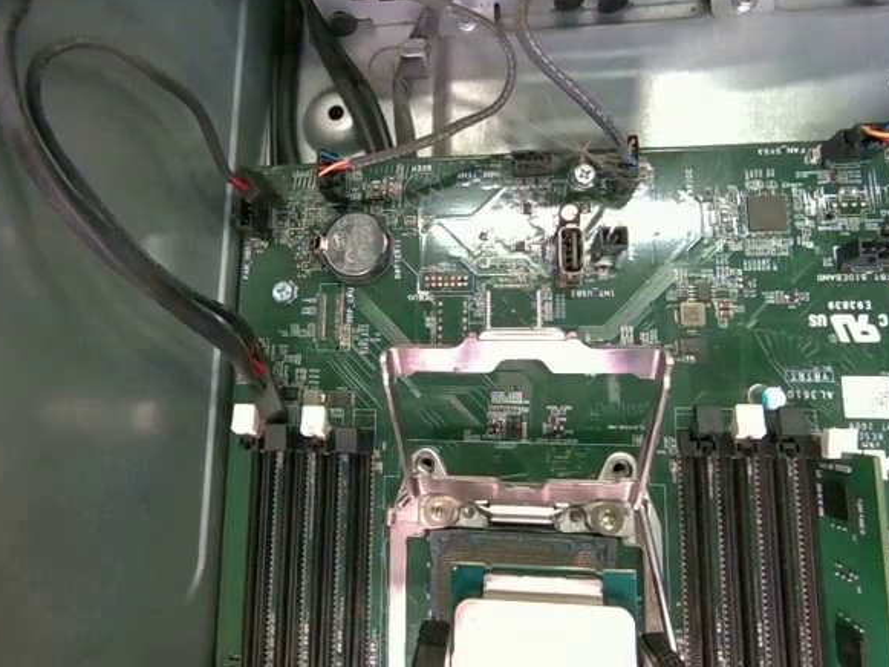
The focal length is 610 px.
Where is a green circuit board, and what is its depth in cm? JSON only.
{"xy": [727, 277], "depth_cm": 17.6}
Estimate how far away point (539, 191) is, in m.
0.19
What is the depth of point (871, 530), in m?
0.14
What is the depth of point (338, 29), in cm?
22.3
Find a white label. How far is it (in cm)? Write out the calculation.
Pixel: (866, 395)
Edge pixels: (868, 377), (870, 418)
Size in pixels = √((870 − 868)² + (418 − 377)²) = 41 px
True size ≈ 1.1 cm
Distance from the camera = focal length × true size ÷ size in pixels = 610 × 1.1 ÷ 41 = 16.4 cm
